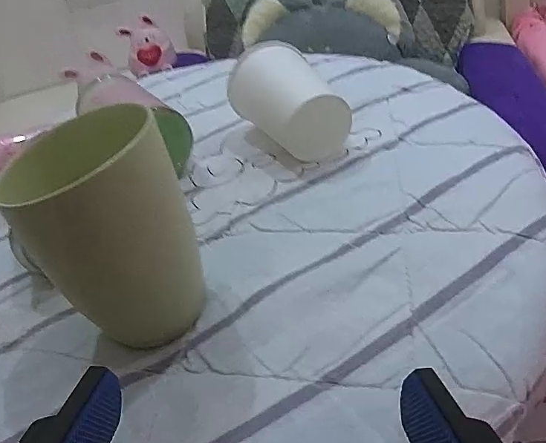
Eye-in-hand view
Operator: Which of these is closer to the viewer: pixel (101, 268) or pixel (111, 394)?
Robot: pixel (111, 394)
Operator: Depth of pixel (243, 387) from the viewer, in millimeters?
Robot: 184
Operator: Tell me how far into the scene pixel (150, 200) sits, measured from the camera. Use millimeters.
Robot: 174
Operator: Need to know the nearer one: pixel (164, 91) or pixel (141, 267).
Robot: pixel (141, 267)
